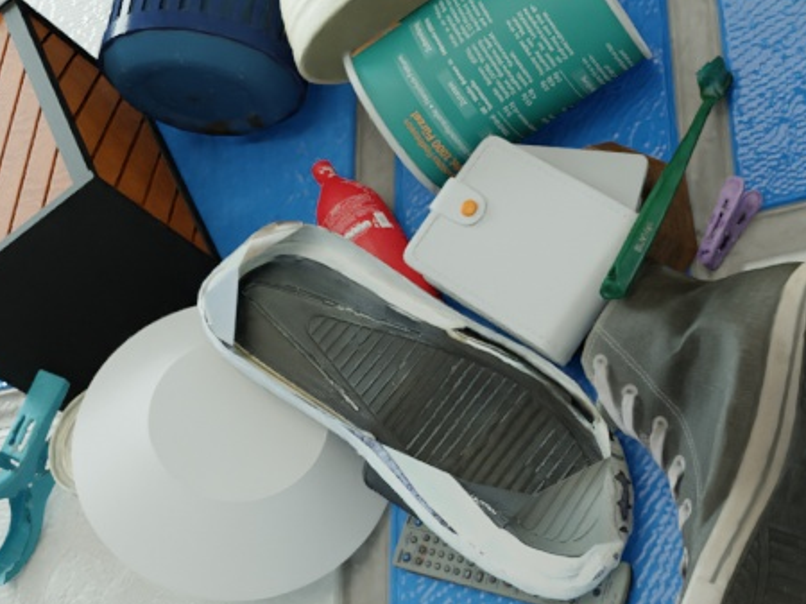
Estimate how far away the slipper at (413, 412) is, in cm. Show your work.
Edge pixels: (245, 239), (622, 558)
Physical size across the line of sight ≈ 25.6 cm
Size in pixels = √((622 - 245)² + (558 - 239)²) = 494 px
Focal length ≈ 1640 px
Depth = focal length · physical size / size in pixels = 1640 · 25.6 / 494 = 85.0 cm
